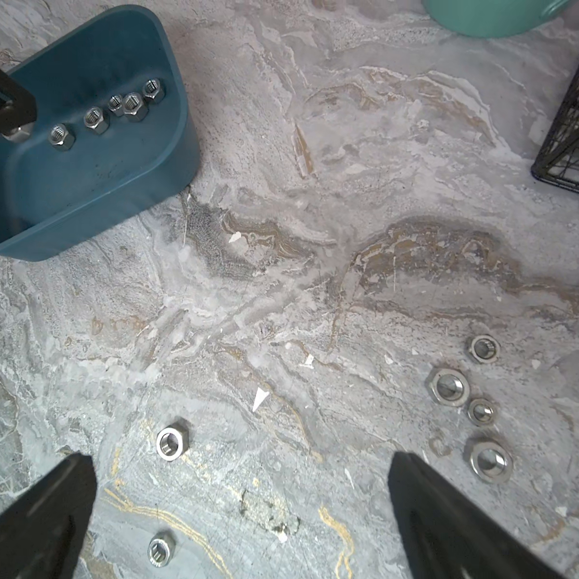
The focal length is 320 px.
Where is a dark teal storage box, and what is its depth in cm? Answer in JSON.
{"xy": [33, 198], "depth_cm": 36.1}
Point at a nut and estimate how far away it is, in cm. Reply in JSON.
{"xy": [135, 109], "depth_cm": 33.5}
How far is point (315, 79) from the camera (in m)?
0.31
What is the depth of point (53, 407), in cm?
31.2
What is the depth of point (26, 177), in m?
0.37
